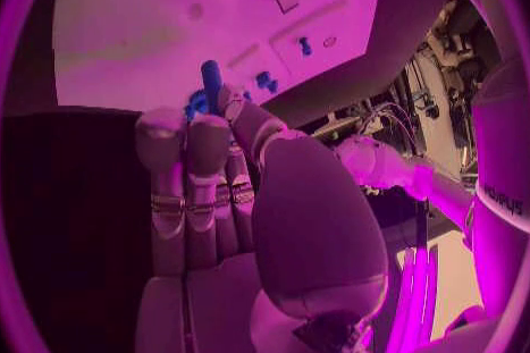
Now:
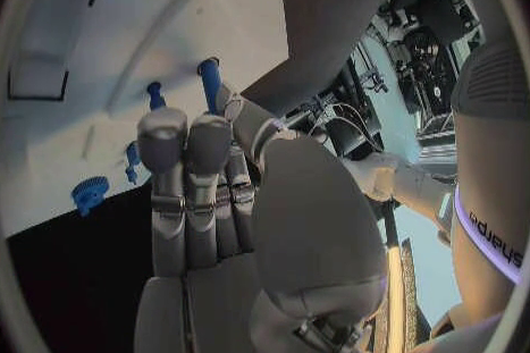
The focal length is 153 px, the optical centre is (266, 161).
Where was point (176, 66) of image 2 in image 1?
[315, 34]
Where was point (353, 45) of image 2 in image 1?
[408, 58]
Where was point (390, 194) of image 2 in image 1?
[426, 194]
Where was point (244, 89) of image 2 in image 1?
[332, 67]
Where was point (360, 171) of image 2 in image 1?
[403, 166]
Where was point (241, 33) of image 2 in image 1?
[347, 29]
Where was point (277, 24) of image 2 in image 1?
[364, 30]
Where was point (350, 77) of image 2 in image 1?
[403, 90]
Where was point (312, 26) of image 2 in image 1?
[382, 36]
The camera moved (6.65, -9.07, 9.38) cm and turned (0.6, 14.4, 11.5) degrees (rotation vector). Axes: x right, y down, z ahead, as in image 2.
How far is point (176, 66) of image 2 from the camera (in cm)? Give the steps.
Match in image 1: (315, 34)
Lens distortion: too large to triangulate
Depth by eye: about 10.3 cm
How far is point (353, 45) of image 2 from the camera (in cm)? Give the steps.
Match in image 1: (408, 58)
Lens distortion: too large to triangulate
Depth by eye: about 29.9 cm
